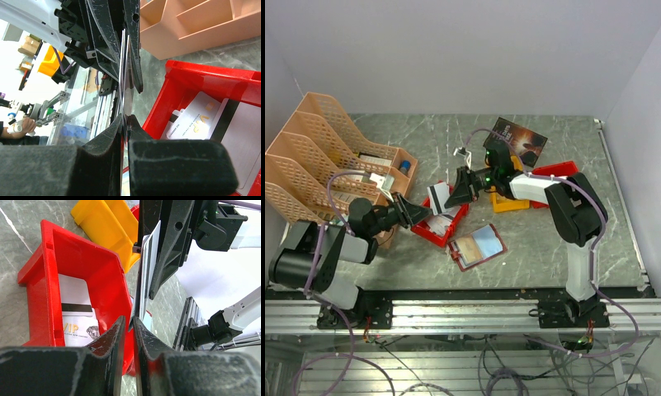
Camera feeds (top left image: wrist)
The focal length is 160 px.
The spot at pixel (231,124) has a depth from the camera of 18.2 centimeters.
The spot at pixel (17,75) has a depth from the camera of 252.8 centimeters.
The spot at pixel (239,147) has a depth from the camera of 17.1 centimeters.
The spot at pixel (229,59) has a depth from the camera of 22.7 centimeters.
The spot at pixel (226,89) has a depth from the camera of 16.7 centimeters.
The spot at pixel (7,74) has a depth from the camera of 247.4 centimeters.
